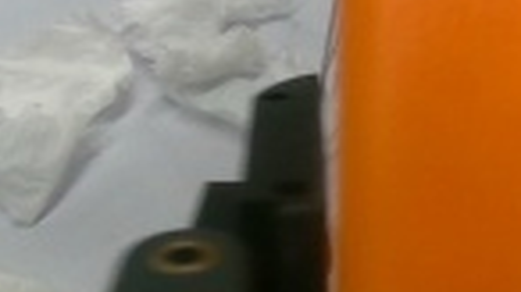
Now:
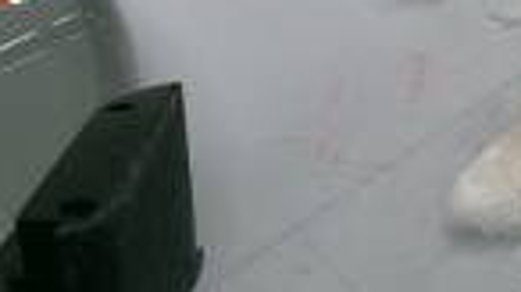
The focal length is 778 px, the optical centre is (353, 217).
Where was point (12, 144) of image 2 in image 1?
out of view
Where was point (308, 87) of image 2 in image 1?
out of view
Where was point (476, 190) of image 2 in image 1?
out of view
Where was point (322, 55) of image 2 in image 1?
out of view
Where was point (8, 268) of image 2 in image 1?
on the gripper
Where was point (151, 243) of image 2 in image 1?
on the gripper
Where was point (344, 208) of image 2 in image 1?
out of view
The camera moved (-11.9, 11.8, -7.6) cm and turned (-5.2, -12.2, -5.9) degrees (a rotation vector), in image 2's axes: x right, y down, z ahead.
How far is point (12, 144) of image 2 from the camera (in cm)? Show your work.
Match in image 1: out of view, so can't triangulate
Depth by eye ≈ 21.8 cm
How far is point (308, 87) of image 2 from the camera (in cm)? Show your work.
Match in image 1: out of view, so can't triangulate
Depth by eye ≈ 22.7 cm
